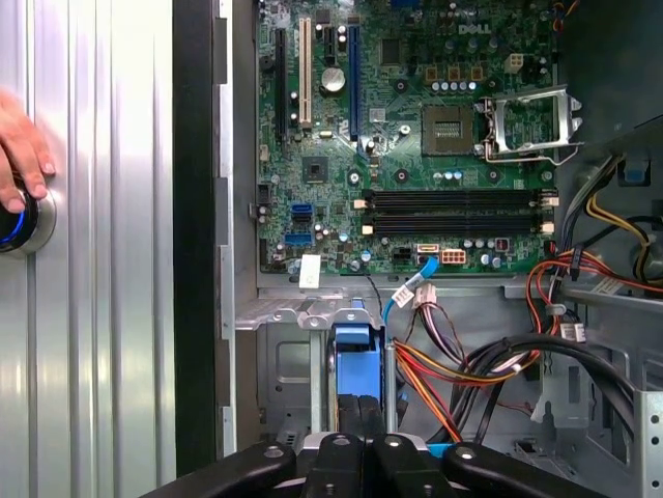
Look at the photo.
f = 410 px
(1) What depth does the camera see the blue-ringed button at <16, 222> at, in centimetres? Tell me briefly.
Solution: Relative to the camera, the blue-ringed button at <16, 222> sits at a depth of 34.4cm.
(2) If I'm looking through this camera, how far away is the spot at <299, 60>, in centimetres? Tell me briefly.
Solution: Measured from the camera, the spot at <299, 60> is 33.6cm away.
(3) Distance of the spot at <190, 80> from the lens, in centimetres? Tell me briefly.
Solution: The spot at <190, 80> lies at roughly 18.8cm from the camera.
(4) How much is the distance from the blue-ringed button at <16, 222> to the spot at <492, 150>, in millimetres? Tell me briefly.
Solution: Going straight from the blue-ringed button at <16, 222> to the spot at <492, 150> covers 404mm.
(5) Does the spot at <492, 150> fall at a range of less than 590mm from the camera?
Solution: Yes
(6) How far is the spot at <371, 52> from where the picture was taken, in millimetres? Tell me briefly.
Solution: The estimated depth of the spot at <371, 52> from the camera is 343mm.
